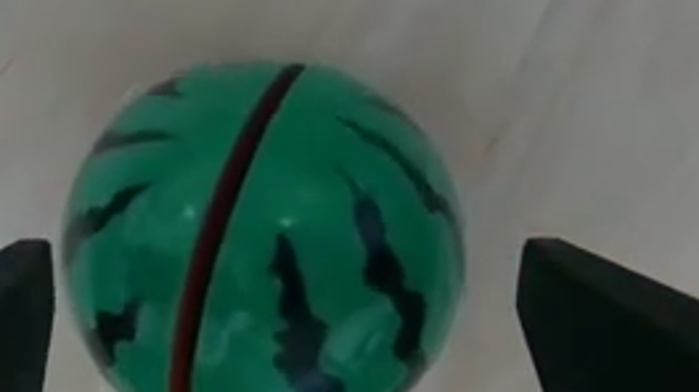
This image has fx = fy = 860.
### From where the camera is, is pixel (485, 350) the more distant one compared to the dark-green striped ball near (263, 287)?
yes

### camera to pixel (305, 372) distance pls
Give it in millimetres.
118 mm

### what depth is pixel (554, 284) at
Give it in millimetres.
103 mm

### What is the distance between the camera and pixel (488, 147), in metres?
0.18 m

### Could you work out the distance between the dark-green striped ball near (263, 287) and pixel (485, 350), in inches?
3 in

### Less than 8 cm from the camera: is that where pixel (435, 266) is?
no

